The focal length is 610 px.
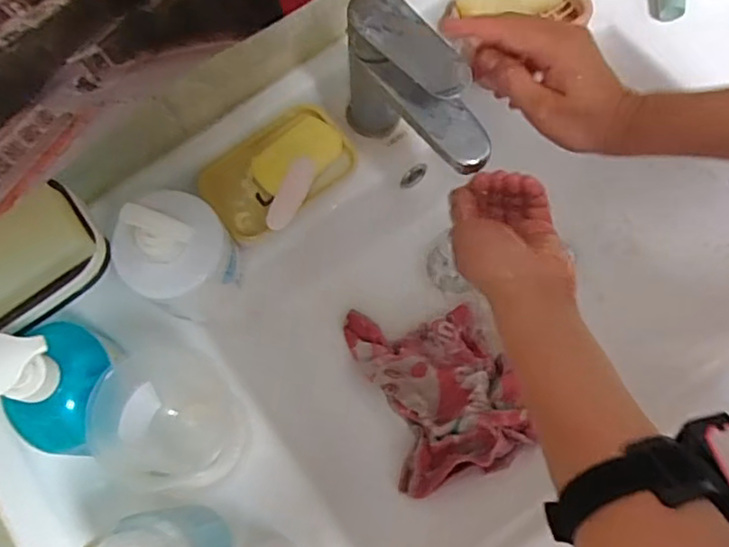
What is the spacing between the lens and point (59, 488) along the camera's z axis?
0.483 m

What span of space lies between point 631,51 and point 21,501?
0.674 meters

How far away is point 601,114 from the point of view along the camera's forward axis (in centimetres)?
42.2

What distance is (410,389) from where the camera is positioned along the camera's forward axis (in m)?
0.594

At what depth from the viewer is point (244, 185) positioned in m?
0.546

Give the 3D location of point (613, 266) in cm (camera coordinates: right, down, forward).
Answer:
(26.0, -0.7, 63.9)

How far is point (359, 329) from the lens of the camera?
2.101ft

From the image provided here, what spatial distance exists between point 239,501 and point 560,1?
0.529 m

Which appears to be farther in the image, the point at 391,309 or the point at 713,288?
the point at 391,309

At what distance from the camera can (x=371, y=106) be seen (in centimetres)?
55.6

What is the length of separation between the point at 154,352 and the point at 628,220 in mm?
487

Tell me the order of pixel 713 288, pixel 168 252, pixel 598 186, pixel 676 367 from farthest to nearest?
pixel 598 186
pixel 713 288
pixel 676 367
pixel 168 252

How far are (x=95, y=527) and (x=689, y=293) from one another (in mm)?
558

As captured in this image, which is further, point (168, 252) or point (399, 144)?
point (399, 144)

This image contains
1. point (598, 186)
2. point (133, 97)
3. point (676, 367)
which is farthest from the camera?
point (598, 186)

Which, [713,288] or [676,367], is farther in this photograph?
[713,288]

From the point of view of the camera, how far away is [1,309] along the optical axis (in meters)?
0.409

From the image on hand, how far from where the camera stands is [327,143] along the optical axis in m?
0.547

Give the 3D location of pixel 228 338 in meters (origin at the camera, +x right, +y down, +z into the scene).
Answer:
(-0.122, 0.058, 0.551)

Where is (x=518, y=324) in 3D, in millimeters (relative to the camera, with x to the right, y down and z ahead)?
(100, 33, 396)

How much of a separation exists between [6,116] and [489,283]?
0.291 metres

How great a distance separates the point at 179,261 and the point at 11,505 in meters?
0.237

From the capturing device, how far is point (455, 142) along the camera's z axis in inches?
17.53
